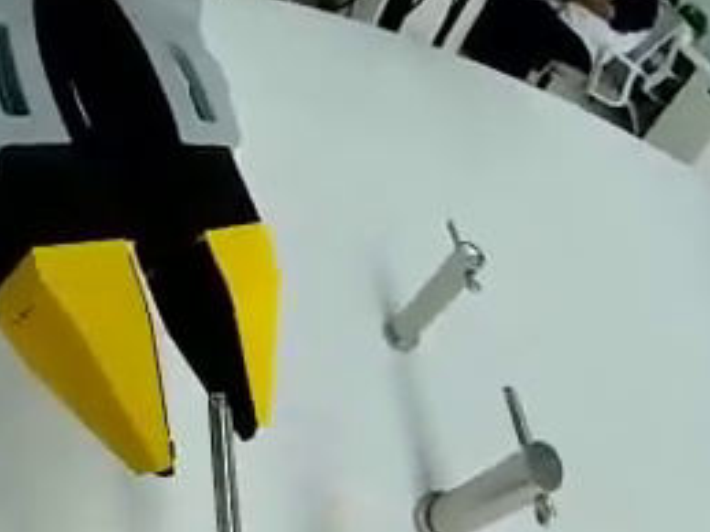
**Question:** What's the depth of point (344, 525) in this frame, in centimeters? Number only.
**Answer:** 20.1

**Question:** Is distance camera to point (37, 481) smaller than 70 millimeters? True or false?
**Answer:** false

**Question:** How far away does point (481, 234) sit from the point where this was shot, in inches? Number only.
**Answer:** 14.5

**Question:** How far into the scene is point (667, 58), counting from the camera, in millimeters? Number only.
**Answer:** 2959

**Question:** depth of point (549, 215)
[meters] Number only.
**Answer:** 0.435

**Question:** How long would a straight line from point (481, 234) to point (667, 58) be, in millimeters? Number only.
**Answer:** 3411

